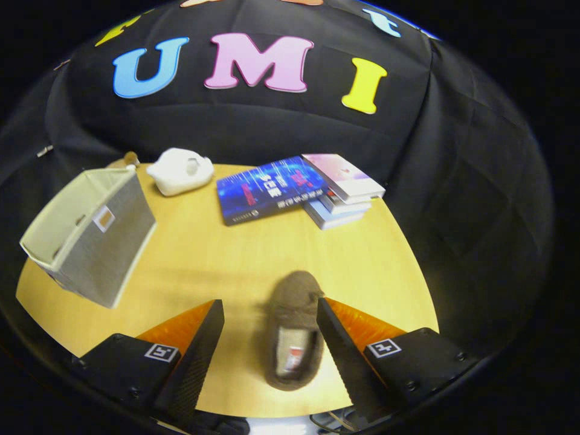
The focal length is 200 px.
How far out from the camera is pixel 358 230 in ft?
1.586

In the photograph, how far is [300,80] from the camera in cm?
52.9

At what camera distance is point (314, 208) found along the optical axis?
0.475m

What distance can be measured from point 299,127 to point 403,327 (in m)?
0.753

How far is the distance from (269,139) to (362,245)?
21.02 inches

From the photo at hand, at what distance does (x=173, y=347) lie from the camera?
6.5 centimetres

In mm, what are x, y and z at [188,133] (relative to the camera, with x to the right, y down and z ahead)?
(-363, -362, 603)

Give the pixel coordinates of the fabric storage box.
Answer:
[87, 235]

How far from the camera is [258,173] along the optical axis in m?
0.514

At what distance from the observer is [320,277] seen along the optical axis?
1.161ft

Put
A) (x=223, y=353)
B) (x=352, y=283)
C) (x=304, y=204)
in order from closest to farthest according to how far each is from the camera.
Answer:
(x=223, y=353) → (x=352, y=283) → (x=304, y=204)

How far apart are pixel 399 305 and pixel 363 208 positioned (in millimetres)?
292

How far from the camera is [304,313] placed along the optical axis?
0.215m

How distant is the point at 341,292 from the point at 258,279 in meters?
0.155

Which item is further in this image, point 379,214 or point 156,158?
point 156,158

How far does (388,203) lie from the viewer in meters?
0.946

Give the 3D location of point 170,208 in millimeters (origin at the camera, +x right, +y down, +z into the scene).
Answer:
(-307, -29, 444)

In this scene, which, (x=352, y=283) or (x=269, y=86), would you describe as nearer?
(x=352, y=283)
